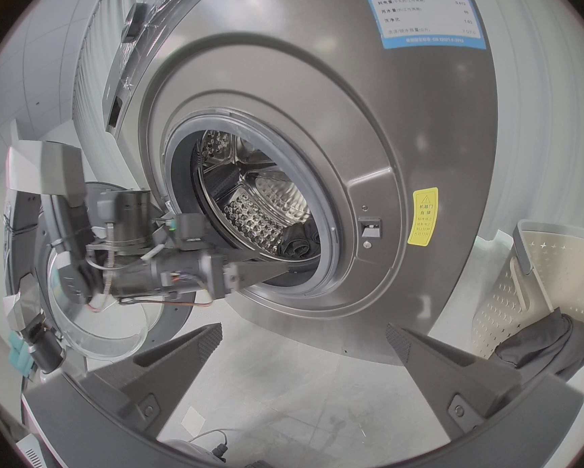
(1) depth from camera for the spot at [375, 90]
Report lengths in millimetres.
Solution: 85 millimetres
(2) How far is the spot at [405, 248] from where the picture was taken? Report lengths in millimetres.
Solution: 149 millimetres
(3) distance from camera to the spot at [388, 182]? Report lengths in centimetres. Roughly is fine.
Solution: 12 centimetres
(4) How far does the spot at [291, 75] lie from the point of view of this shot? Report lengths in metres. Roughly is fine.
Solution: 0.10 metres
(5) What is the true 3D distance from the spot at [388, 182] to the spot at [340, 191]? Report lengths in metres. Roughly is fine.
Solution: 0.04 metres
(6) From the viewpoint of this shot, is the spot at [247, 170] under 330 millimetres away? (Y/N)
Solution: N
